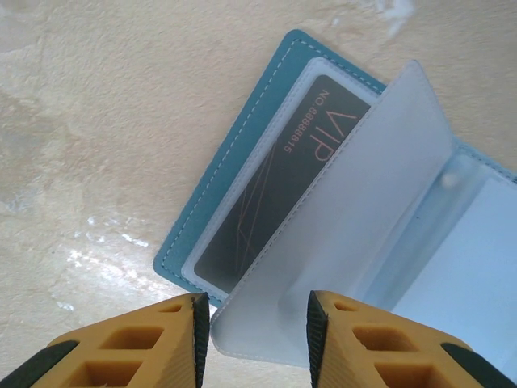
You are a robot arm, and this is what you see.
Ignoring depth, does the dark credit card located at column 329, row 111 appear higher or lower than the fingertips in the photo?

Higher

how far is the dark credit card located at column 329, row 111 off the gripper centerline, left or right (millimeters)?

25 millimeters right

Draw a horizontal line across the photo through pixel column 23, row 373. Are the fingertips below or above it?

Above

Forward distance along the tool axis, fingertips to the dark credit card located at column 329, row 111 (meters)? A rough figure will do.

Around 0.05 meters

